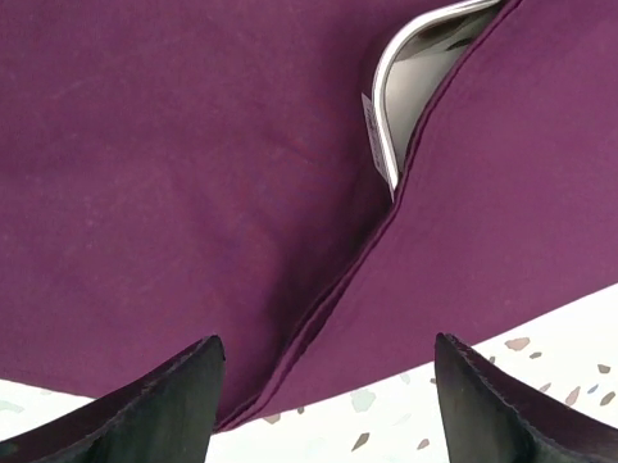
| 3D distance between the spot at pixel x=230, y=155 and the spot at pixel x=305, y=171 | 0.036 metres |
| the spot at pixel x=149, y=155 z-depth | 0.225 metres |
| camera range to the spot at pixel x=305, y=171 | 0.243 metres |
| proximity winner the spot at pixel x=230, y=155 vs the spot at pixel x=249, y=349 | The spot at pixel x=230, y=155 |
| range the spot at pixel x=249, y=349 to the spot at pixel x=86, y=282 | 0.089 metres |
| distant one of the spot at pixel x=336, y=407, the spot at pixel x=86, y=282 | The spot at pixel x=336, y=407 |
